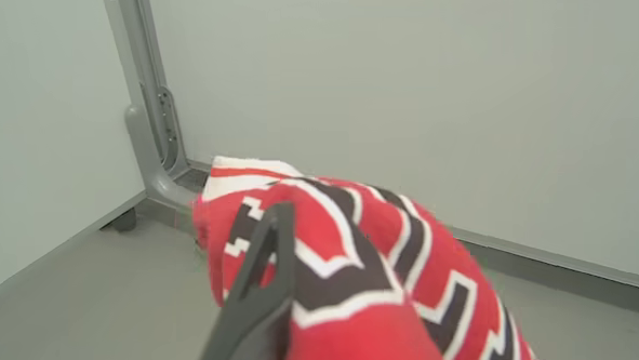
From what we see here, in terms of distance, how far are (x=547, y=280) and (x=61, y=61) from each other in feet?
2.734

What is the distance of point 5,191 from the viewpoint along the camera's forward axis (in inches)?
30.15

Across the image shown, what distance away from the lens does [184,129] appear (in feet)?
3.485

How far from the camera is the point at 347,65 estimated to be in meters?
0.811

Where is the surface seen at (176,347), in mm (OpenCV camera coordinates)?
(-214, 252, 786)

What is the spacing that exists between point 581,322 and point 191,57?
2.503 ft

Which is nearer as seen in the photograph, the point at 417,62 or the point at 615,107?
the point at 615,107

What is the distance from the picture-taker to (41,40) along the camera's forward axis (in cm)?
75.3

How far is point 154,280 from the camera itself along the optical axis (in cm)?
91.6

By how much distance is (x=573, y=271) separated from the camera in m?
0.876

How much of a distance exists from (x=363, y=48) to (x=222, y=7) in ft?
0.852

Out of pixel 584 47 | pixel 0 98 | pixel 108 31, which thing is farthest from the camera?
pixel 108 31

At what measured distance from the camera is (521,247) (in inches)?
32.19

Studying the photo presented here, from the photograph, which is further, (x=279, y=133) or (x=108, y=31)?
(x=279, y=133)

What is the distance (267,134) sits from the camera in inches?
37.77

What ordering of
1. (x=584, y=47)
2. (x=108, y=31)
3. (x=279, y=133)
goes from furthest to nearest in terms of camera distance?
(x=279, y=133) → (x=108, y=31) → (x=584, y=47)

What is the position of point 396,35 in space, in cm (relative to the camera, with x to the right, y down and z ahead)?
(10.7, -20.3, 75.2)

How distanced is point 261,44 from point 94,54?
0.890ft

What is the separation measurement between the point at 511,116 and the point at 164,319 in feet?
1.969

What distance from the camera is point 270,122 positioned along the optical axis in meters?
0.941

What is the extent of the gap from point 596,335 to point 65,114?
854 mm

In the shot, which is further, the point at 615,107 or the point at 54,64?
the point at 54,64

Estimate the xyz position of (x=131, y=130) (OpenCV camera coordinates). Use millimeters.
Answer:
(-338, -89, 933)
